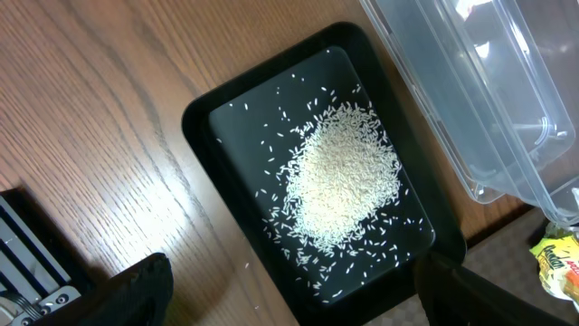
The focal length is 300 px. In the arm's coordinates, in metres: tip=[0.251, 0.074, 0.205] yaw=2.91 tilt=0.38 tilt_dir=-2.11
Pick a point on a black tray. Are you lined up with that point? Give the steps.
Black tray: pixel (332, 60)
Where the gripper would land: (265, 175)
Gap right in the picture ≈ 0.068 m
Gap up in the picture ≈ 0.119 m
Picture right, in the arm's axes = (cos(yaw), sin(yaw)) = (cos(2.91), sin(2.91)) = (-0.973, 0.230)
Picture up, in the arm's axes = (-sin(yaw), cos(yaw)) = (-0.230, -0.973)
Move = gap right × picture right + gap up × picture up = 0.068 × (-0.973, 0.230) + 0.119 × (-0.230, -0.973) = (-0.094, -0.100) m
New position = tip + move = (0.251, 0.074) + (-0.094, -0.100) = (0.157, -0.026) m
Length of the move = √((-0.094)² + (-0.100)²) = 0.137 m
Lined up (within 0.02 m)? 0.137 ≥ 0.02, so no
